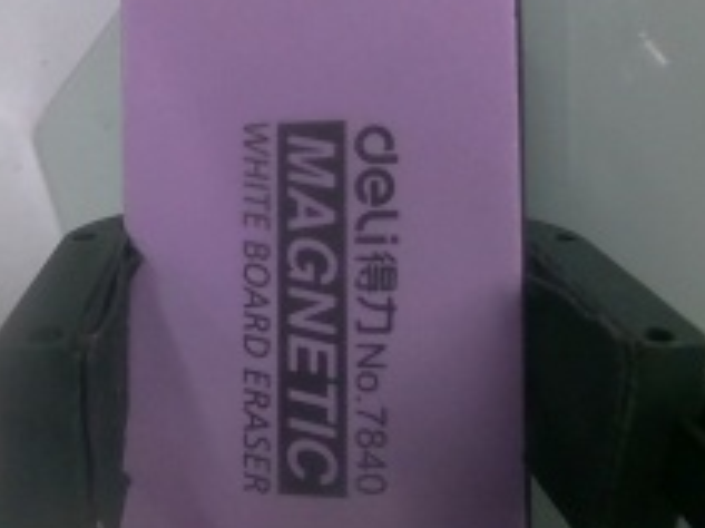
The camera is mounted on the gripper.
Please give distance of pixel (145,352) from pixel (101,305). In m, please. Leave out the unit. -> 0.015
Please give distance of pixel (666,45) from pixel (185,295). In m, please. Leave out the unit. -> 0.081
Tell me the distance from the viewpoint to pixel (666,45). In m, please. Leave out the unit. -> 0.115
